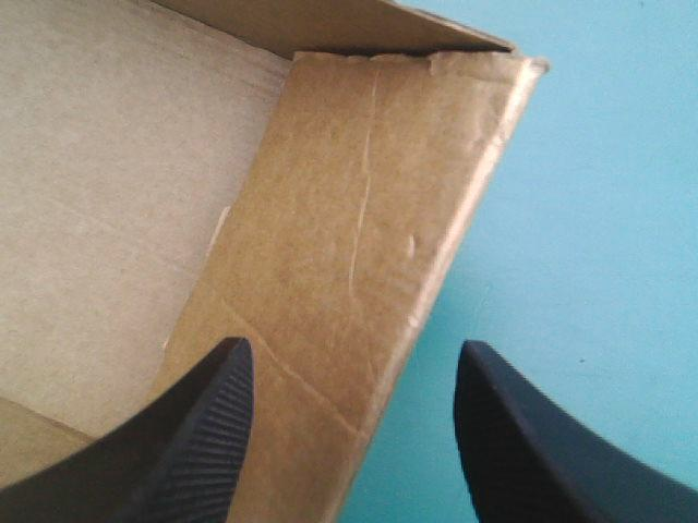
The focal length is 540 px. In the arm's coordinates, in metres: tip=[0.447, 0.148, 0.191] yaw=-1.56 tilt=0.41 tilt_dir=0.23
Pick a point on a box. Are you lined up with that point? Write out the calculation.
Box: pixel (352, 122)
Where the gripper would land: (353, 377)
Gap right in the picture ≈ -0.003 m
Gap up in the picture ≈ 0.065 m
Picture right, in the arm's axes = (cos(yaw), sin(yaw)) = (cos(-1.56), sin(-1.56)) = (0.011, -1.000)
Picture up, in the arm's axes = (-sin(yaw), cos(yaw)) = (1.000, 0.011)
Move = gap right × picture right + gap up × picture up = -0.003 × (0.011, -1.000) + 0.065 × (1.000, 0.011) = (0.065, 0.004) m
New position = tip + move = (0.447, 0.148) + (0.065, 0.004) = (0.512, 0.152) m
Distance to move = √(0.065² + 0.004²) = 0.065 m
Lined up (within 0.02 m)? 0.065 ≥ 0.02, so no
